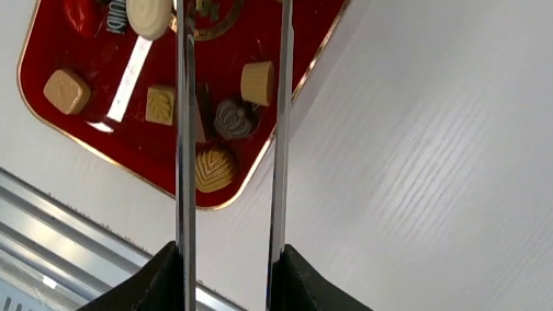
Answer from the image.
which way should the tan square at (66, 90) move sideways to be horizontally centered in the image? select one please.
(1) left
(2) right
2
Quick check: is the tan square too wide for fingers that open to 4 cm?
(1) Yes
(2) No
2
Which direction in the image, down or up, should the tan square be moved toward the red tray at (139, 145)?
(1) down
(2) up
1
